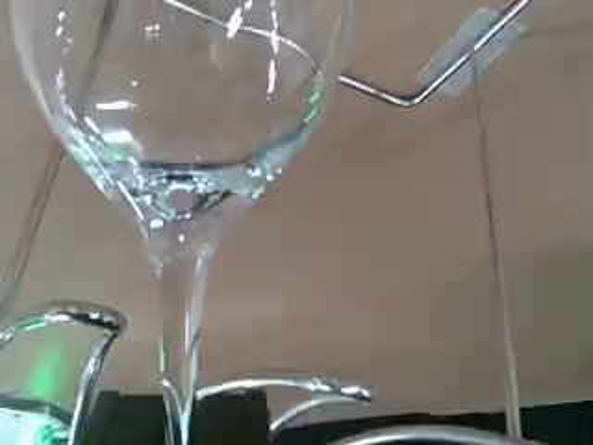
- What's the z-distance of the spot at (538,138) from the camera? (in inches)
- The camera is 18.6 inches from the spot at (538,138).
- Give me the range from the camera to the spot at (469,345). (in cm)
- Maybe 75.2 centimeters.
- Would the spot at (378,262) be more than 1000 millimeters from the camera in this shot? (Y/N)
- N.
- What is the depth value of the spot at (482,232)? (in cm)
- Roughly 57.1 centimeters from the viewpoint.
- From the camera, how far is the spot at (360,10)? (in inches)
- Roughly 15.4 inches.
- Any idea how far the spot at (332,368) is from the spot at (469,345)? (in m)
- Straight line: 0.162 meters.
